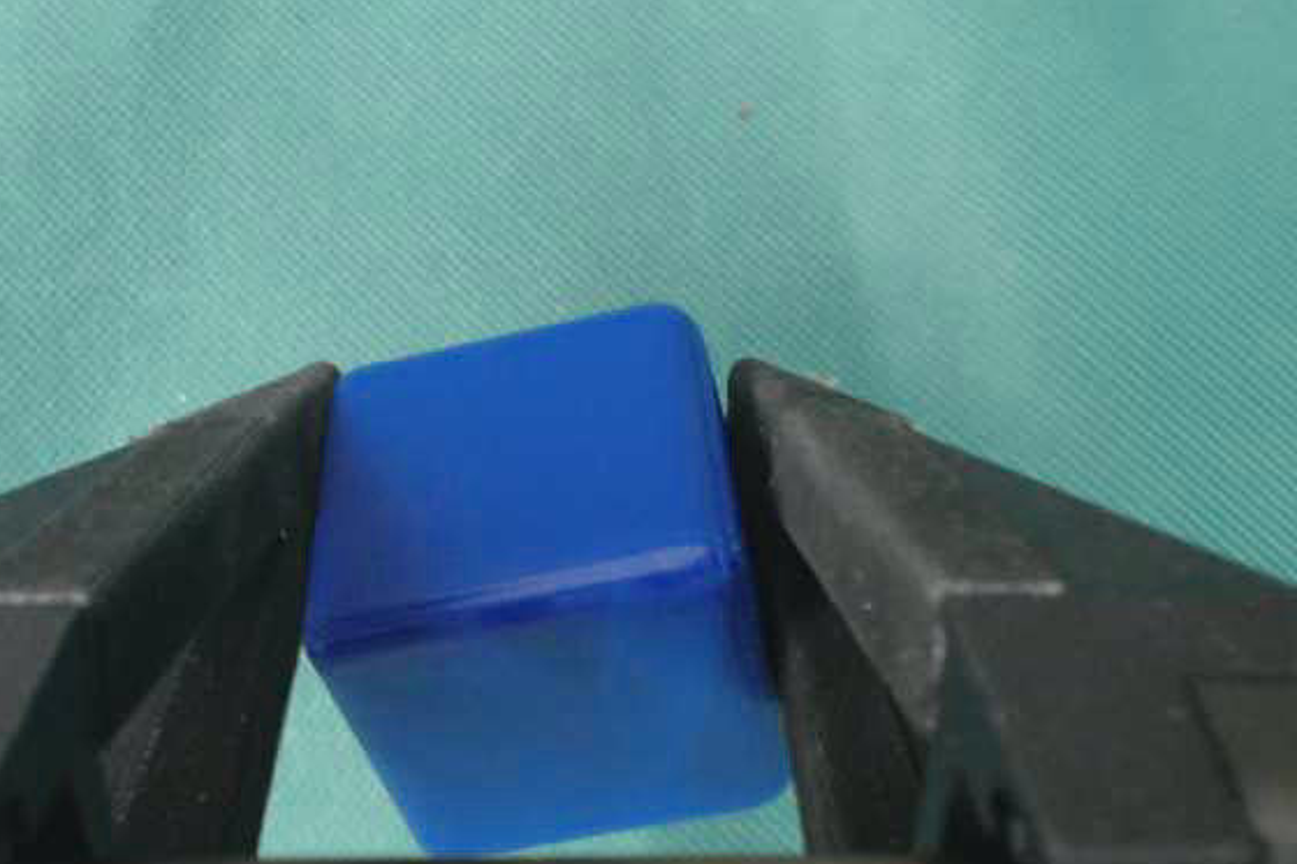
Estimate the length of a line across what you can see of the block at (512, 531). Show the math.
True span ≈ 4.8 cm
Endpoints: (475, 344), (575, 837)
Span in the image = √((575 − 475)² + (837 − 344)²) = 503 px
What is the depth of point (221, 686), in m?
0.124
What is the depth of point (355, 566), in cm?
12.9
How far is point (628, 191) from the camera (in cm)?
21.6
